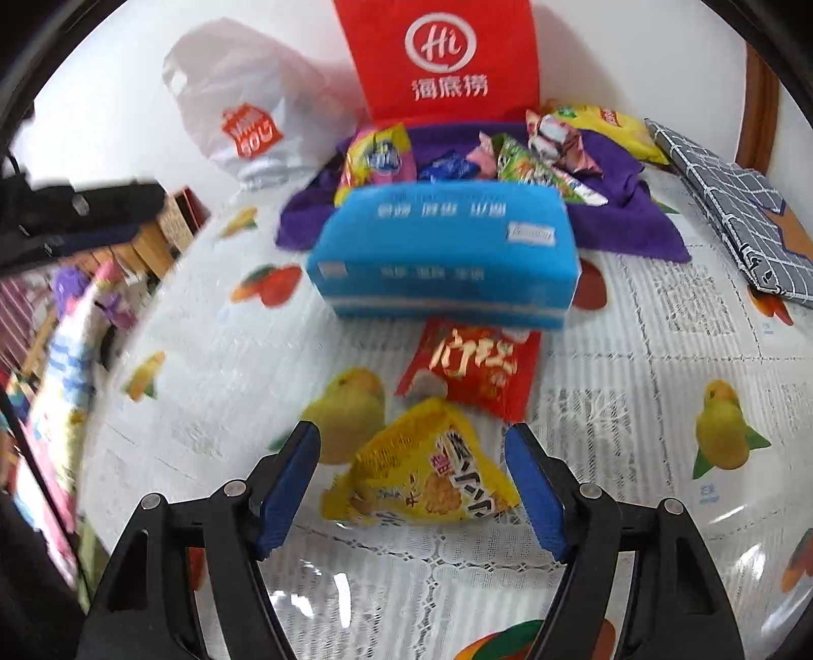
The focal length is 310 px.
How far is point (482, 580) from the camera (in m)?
0.11
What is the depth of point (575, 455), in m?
0.14
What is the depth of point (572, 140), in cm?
22.2
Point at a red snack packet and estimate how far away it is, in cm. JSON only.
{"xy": [472, 365], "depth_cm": 15.6}
